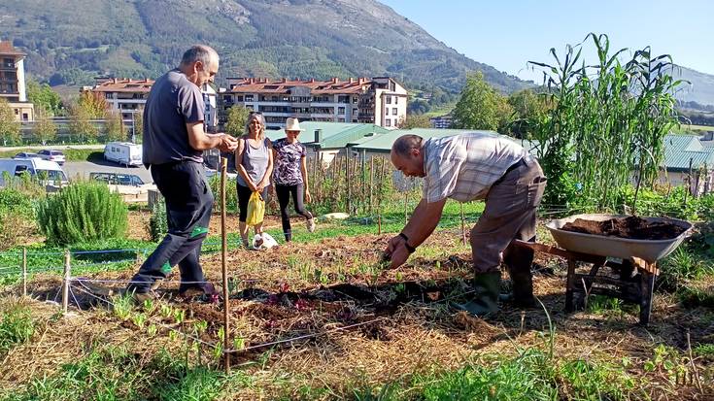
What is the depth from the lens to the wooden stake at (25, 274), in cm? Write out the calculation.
Edge pixels: (24, 247), (24, 296)
True span across the view ≈ 30.9 cm
Span in pixels = 296 - 247 = 49 px
Focal length ≈ 570 px
Depth = focal length · true span / span in pixels = 570 · 30.9 / 49 = 359.4 cm
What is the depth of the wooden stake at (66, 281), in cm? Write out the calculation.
Edge pixels: (68, 249), (64, 314)
True span across the view ≈ 39.6 cm
Span in pixels = √((68 - 64)² + (314 - 249)²) = 65 px
Depth = focal length · true span / span in pixels = 570 · 39.6 / 65 = 347.3 cm
